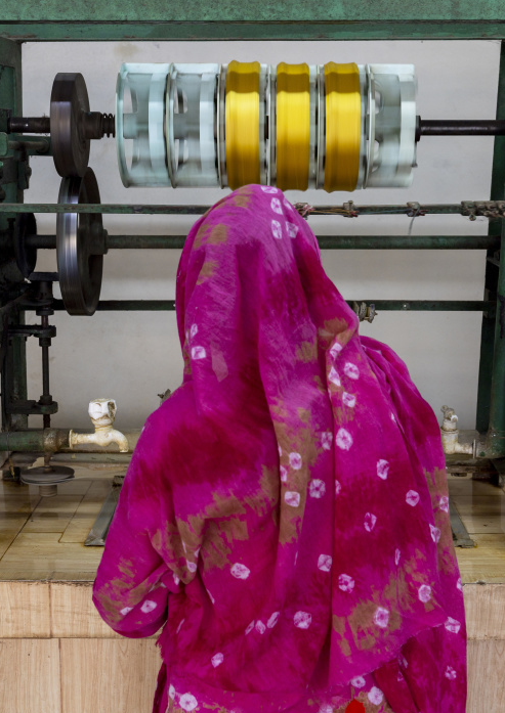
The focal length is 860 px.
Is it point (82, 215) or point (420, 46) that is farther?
point (420, 46)

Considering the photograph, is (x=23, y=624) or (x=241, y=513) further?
(x=23, y=624)

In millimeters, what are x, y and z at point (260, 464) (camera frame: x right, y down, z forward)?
(12, 154, 1223)

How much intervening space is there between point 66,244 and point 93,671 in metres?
1.02

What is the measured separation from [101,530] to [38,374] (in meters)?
1.35

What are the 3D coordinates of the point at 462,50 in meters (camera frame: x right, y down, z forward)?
(0.74, -1.07, 3.03)

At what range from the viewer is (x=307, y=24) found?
198 cm

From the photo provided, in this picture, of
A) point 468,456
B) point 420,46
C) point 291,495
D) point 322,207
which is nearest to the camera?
point 291,495

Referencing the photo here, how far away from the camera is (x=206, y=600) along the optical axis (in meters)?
1.35

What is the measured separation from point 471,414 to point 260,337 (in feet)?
7.85

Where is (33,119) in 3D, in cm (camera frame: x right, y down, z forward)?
(-55, -60, 217)

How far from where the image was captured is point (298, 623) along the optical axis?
133 centimetres

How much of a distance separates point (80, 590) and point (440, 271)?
187 cm

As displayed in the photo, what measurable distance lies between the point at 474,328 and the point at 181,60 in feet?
4.88

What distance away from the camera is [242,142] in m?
1.99

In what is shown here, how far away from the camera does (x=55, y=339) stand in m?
3.38

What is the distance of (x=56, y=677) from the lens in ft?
6.64

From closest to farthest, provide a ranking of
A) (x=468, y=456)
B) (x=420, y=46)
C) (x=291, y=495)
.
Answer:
(x=291, y=495), (x=468, y=456), (x=420, y=46)

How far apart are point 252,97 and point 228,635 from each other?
1.21 m

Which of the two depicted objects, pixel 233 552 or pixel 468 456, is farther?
pixel 468 456

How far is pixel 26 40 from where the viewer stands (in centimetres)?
227

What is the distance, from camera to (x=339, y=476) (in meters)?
1.25

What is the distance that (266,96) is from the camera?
6.58ft
